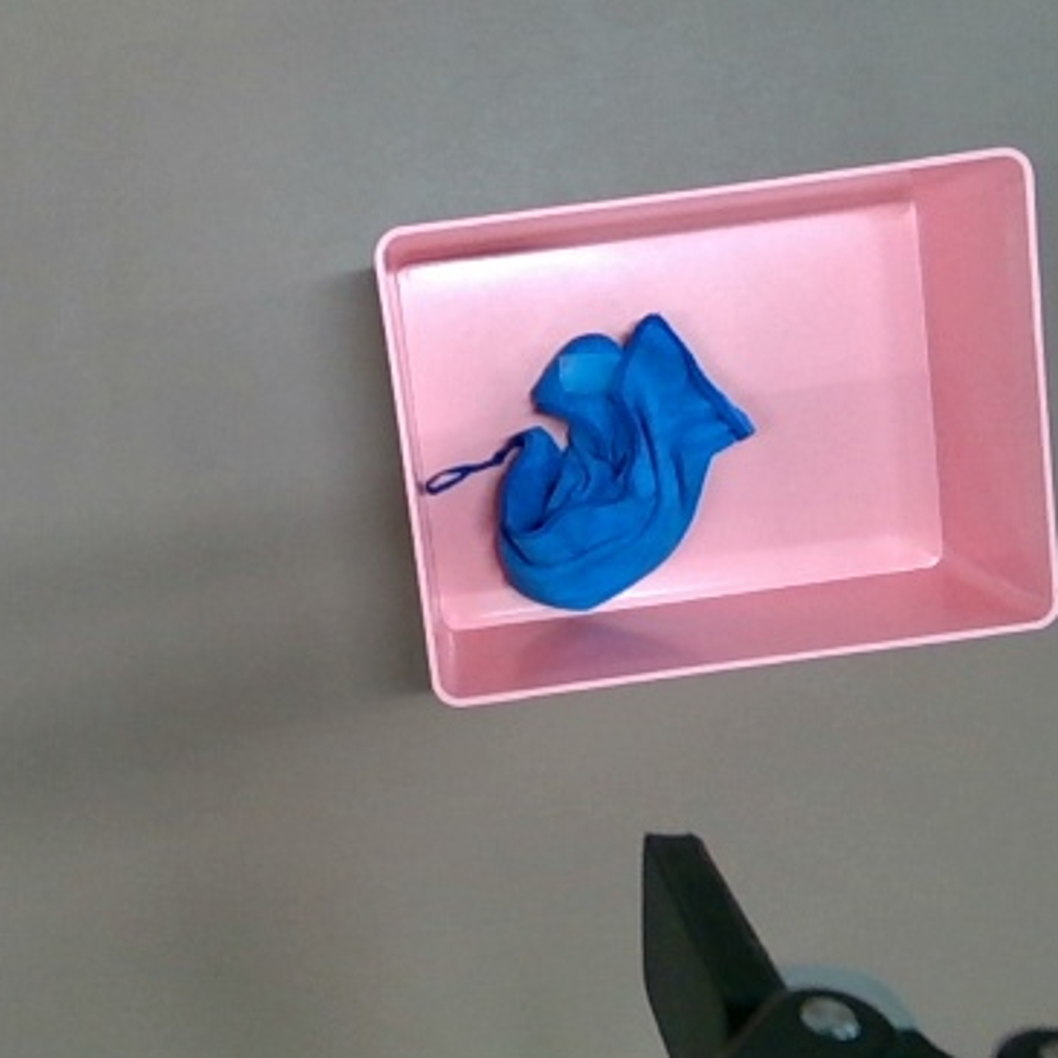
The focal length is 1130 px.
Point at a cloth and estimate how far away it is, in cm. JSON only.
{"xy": [613, 471], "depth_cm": 62.7}
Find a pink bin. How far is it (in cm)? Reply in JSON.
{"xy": [986, 389], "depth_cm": 59.1}
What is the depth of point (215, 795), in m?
0.677
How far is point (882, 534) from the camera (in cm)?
65.7
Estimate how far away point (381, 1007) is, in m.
0.694
